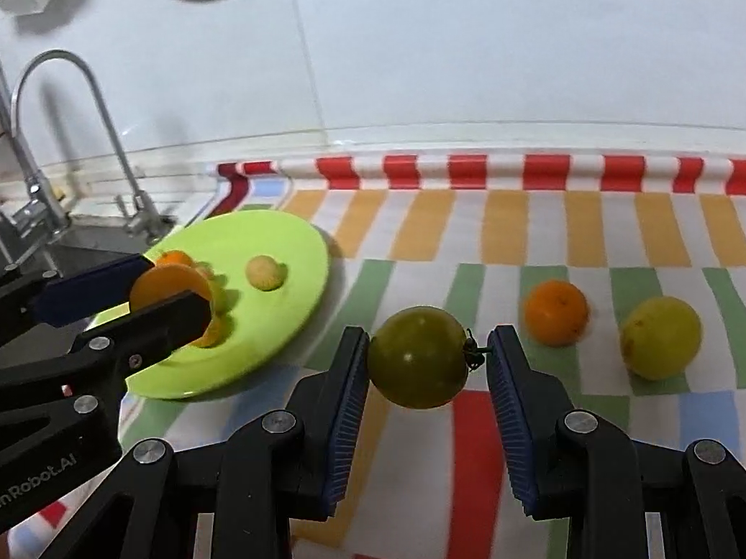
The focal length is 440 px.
is the green tomato at <419, 356> over 5 cm wide
A) Yes
B) No
B) No

Can you tell how far the green tomato at <419, 356> is from the camera?
A) 10.6 cm
B) 58.1 cm
C) 18.7 cm
D) 33.0 cm
A) 10.6 cm

In terms of distance to the camera, which is greater: the plate at <293, 257> or the yellow-green fruit at <660, 336>?
A) the yellow-green fruit
B) the plate
B) the plate

